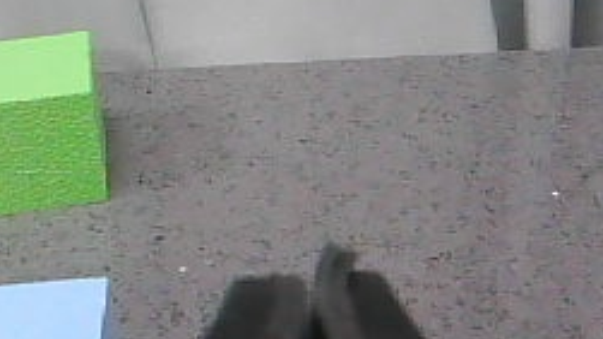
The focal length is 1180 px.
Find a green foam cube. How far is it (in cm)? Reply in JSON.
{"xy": [27, 102], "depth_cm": 52.6}
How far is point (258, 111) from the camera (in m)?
0.623
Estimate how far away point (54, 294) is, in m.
0.406
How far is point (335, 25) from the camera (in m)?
0.666
